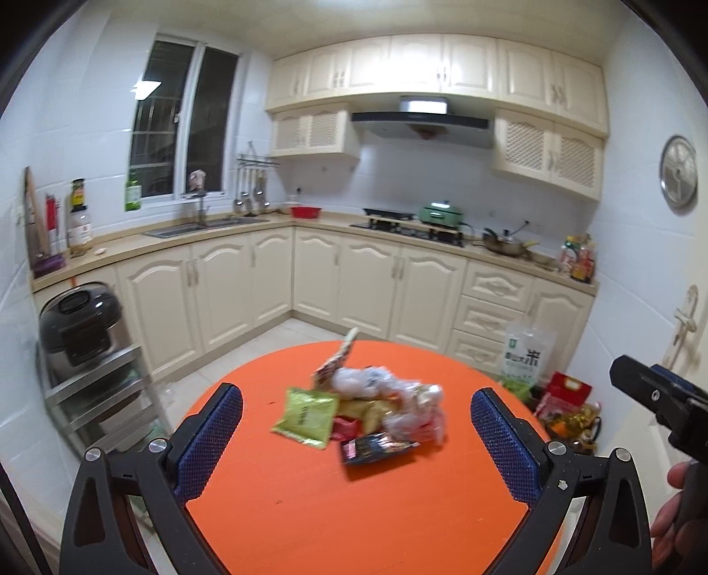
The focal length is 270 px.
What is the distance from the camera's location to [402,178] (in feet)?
4.987

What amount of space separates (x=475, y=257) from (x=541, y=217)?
1.756ft

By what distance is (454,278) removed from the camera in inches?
46.64

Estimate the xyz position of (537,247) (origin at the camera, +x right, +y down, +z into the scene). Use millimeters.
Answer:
(982, -251, 1213)

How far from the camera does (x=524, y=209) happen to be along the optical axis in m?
1.220

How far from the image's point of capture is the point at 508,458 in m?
0.071

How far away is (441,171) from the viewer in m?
1.398

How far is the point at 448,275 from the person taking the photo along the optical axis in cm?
119.5

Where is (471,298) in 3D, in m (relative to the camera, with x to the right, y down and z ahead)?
(0.536, 0.016, 1.173)

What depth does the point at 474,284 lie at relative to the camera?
1146 mm

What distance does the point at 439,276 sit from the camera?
3.985 feet

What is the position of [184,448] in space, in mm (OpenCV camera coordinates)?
(-51, 46, 63)

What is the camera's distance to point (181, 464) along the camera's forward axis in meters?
0.057
